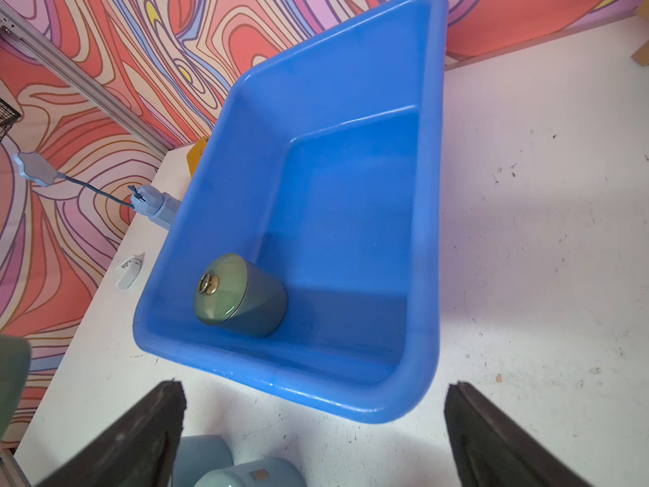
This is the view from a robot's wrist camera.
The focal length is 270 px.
Input: depth of the surface at column 240, row 174 relative to the surface at column 518, row 292, how much more
(in centimeters)
Output: 16.9
Input: At what distance from the camera does the surface at column 538, row 123 appear? (in centimeters)
Output: 31.1
Input: Let me know the depth of the surface at column 338, row 181. (in centimeters)
Output: 41.5
Input: Does the surface at column 430, row 297 lie farther from the camera than the surface at column 345, row 45?
Output: nope
